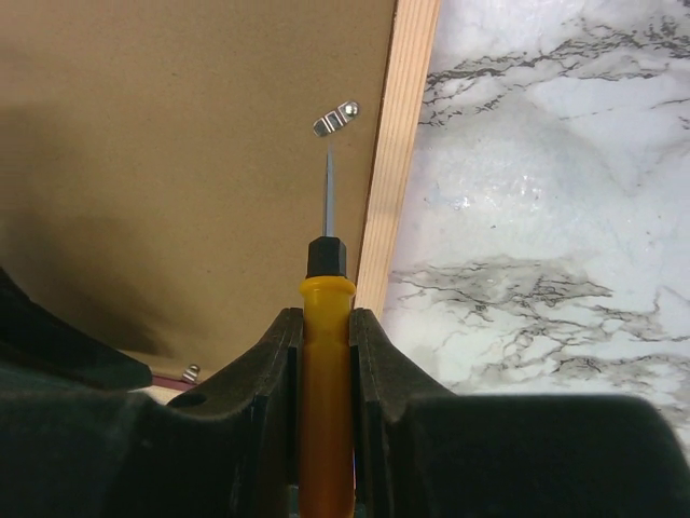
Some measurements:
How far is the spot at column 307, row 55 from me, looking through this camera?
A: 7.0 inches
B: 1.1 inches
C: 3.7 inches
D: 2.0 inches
A: 7.0 inches
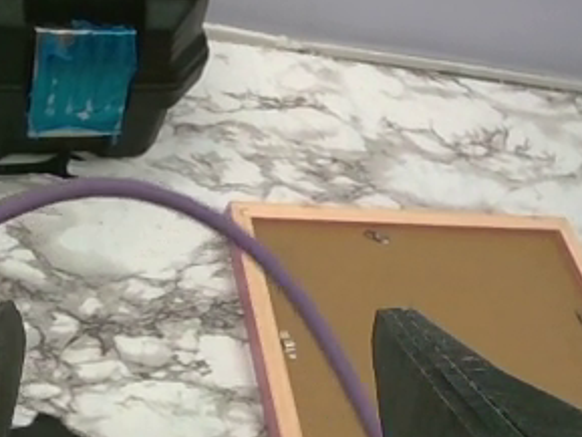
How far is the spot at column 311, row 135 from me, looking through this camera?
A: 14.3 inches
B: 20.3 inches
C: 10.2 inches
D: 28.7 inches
D: 28.7 inches
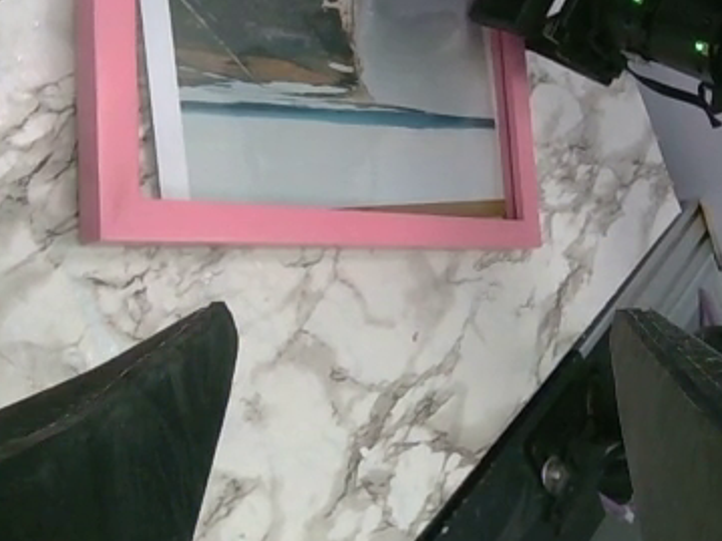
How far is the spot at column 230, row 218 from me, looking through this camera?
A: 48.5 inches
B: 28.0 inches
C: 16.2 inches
C: 16.2 inches
